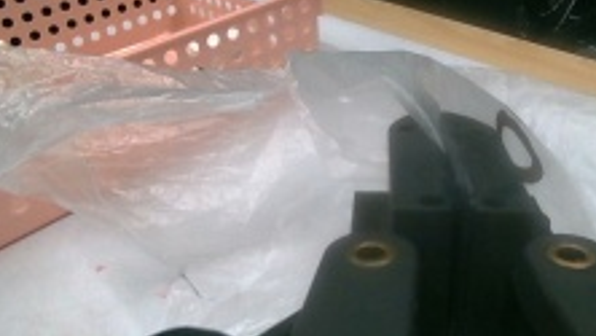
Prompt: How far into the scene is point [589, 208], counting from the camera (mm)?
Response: 283 mm

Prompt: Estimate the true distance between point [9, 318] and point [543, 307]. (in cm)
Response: 29.3 cm

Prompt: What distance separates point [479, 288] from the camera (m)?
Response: 0.079 m

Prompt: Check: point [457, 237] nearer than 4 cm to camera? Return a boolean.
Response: false

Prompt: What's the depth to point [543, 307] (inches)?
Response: 2.5 in

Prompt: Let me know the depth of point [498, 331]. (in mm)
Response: 80 mm

